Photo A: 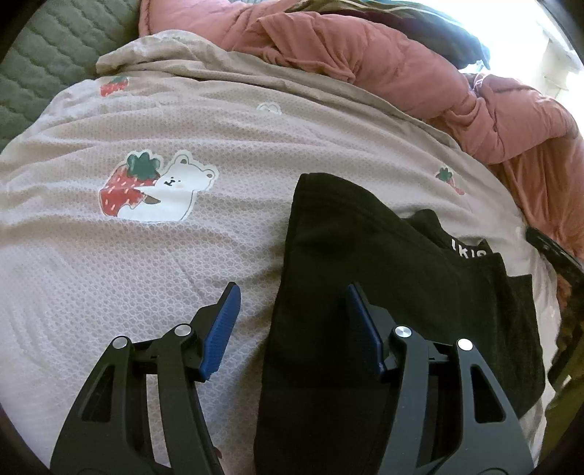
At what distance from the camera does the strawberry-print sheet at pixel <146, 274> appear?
4.5 inches.
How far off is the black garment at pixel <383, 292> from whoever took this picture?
4.9 inches.
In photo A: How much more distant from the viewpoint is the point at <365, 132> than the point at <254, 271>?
6.1 inches.
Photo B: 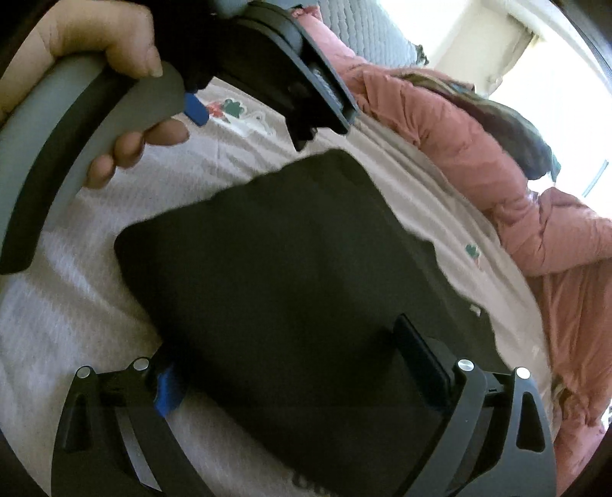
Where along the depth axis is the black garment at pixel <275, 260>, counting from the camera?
4.6 inches.
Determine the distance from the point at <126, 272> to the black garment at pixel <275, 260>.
2.9 inches.
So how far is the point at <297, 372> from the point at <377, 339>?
1.9 inches.
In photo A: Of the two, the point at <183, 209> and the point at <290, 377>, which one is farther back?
The point at <183, 209>.
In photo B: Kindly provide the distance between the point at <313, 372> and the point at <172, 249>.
3.3 inches.
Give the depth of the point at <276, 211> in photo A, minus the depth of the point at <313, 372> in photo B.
3.1 inches.
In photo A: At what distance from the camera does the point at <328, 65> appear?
11.7 inches.
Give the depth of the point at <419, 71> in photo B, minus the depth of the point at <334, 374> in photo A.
14.0 inches.
